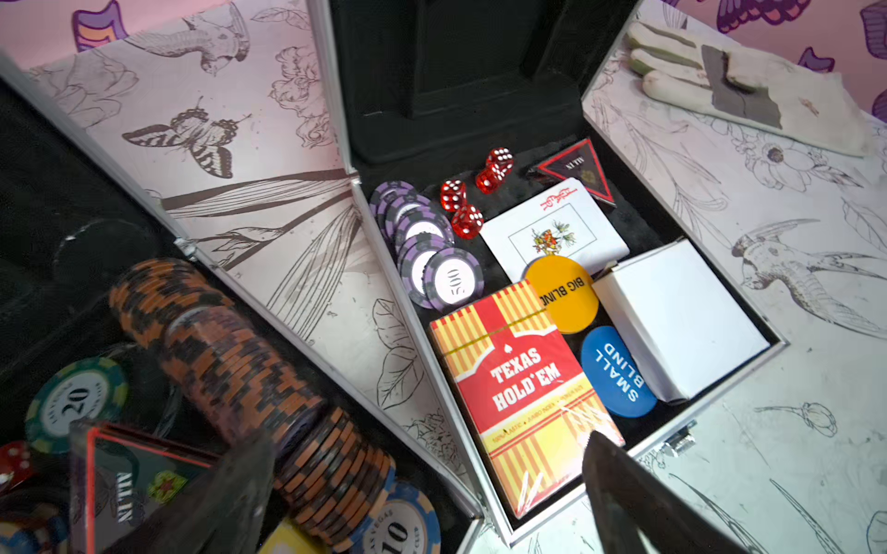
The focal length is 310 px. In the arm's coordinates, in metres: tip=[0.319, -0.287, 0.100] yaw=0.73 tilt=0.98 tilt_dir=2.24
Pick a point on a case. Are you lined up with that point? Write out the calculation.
Case: at (451, 79)
Where the gripper would land if it went straight down: (418, 450)
Error right in the image ≈ 0.016 m
Error up in the image ≈ 0.206 m
Image right, in the arm's axes = (cos(yaw), sin(yaw)) = (cos(0.73), sin(0.73)) = (0.745, 0.667)
Image up, in the arm's axes = (-sin(yaw), cos(yaw)) = (-0.667, 0.745)
Move = error right × image right + error up × image up = 0.016 × (0.745, 0.667) + 0.206 × (-0.667, 0.745) = (-0.125, 0.164) m
Target = tip + move = (0.319, -0.287) + (-0.125, 0.164) = (0.194, -0.123) m
Length of the move = √((-0.125)² + 0.164²) = 0.206 m
Lined up (within 0.02 m)? 0.206 ≥ 0.02, so no
